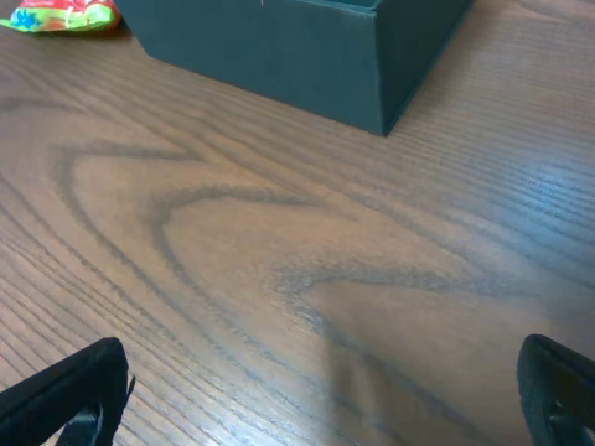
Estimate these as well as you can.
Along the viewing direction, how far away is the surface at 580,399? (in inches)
2.7 in or so.
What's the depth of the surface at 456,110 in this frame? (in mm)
228 mm from the camera.
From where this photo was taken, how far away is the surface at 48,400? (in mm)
It's roughly 74 mm from the lens.
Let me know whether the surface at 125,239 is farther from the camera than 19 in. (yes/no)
no
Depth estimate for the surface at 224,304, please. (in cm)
Around 20.4 cm.
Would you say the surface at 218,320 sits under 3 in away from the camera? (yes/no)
no
